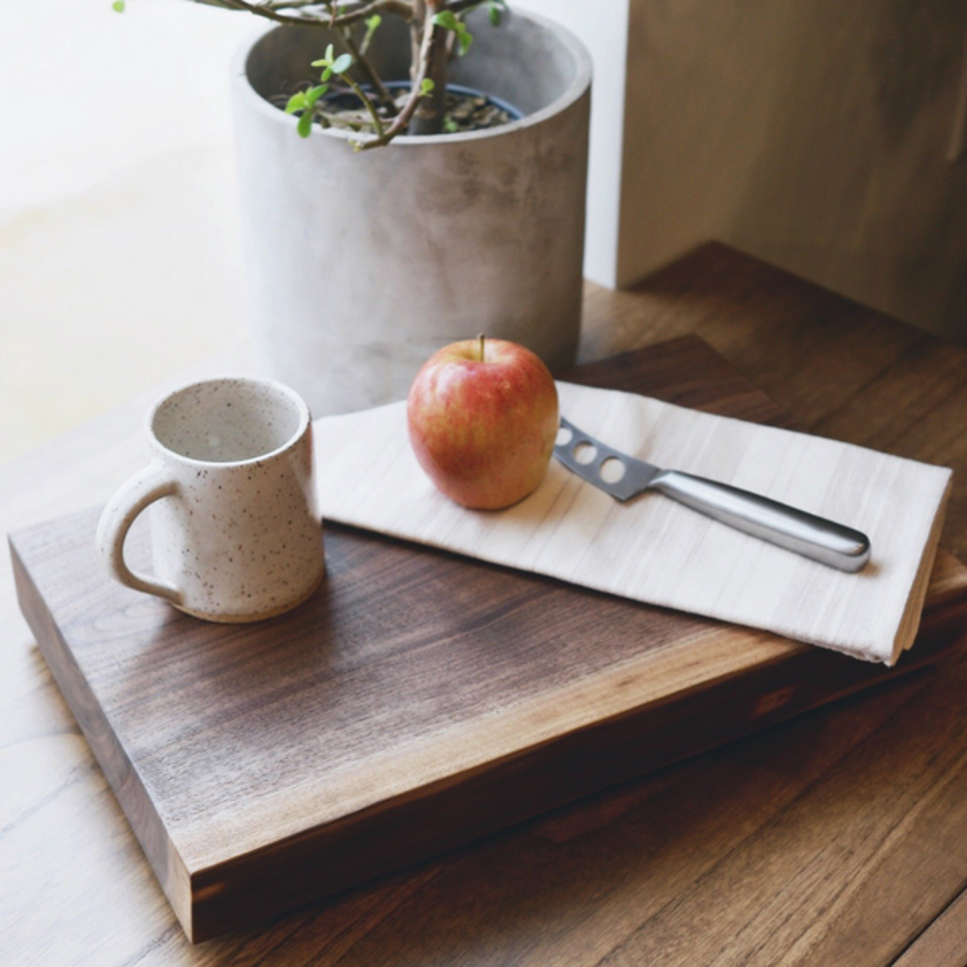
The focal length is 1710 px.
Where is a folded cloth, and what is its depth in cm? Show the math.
Location: (669, 527)
Opposite edges: (321, 469), (930, 556)
Size in pixels = √((930 - 321)² + (556 - 469)²) = 615 px
True size ≈ 31.6 cm
Depth = focal length × true size / size in pixels = 1710 × 31.6 / 615 = 87.9 cm
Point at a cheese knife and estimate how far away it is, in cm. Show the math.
Location: (713, 502)
Opposite edges: (555, 447), (867, 556)
Size in pixels = √((867 - 555)² + (556 - 447)²) = 330 px
True size ≈ 16.8 cm
Depth = focal length × true size / size in pixels = 1710 × 16.8 / 330 = 87.1 cm
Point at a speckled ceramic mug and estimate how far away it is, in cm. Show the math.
Location: (223, 503)
Opposite edges: (210, 619), (239, 377)
Size in pixels = √((239 - 210)² + (619 - 377)²) = 244 px
True size ≈ 11.5 cm
Depth = focal length × true size / size in pixels = 1710 × 11.5 / 244 = 80.6 cm
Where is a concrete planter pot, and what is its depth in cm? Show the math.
Location: (413, 215)
Opposite edges: (255, 321), (587, 99)
Size in pixels = √((587 - 255)² + (321 - 99)²) = 399 px
True size ≈ 21.9 cm
Depth = focal length × true size / size in pixels = 1710 × 21.9 / 399 = 93.9 cm
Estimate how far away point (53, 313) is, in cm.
114.4
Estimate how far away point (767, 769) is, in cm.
83.2
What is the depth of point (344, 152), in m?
0.89
